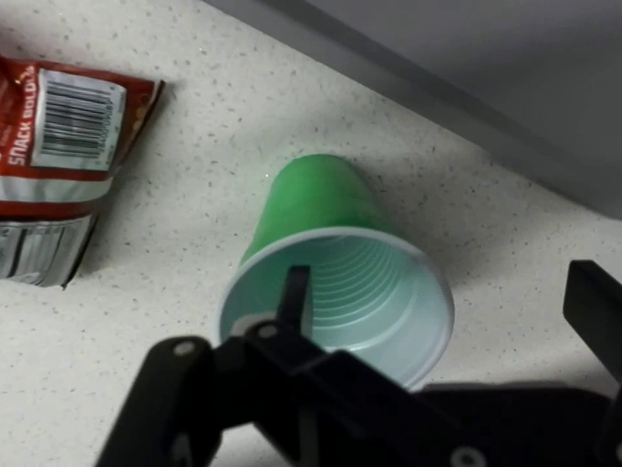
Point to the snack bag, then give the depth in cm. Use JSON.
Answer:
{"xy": [15, 188], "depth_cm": 21.0}

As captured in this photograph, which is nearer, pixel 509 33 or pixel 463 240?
pixel 509 33

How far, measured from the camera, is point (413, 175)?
0.27 metres

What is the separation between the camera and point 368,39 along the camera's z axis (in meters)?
0.23

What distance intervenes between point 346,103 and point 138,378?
0.609ft

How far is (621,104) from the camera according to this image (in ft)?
0.84

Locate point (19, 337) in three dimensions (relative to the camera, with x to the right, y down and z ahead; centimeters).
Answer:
(-18.1, 6.5, 31.3)

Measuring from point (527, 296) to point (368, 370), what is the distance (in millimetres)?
269

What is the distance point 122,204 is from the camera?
10.72 inches

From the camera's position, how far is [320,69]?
24.1cm

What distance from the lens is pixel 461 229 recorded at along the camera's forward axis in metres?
0.29

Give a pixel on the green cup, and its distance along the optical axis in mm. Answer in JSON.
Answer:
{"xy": [320, 200], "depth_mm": 189}

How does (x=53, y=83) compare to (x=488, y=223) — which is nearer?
(x=53, y=83)

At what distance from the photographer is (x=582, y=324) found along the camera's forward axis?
0.474 feet

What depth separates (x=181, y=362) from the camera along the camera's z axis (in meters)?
0.11

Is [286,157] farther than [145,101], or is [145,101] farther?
[286,157]

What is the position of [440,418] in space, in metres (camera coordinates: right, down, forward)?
(0.021, 0.030, 0.077)

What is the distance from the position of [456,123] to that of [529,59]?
49 mm

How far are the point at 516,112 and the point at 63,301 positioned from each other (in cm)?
28.9
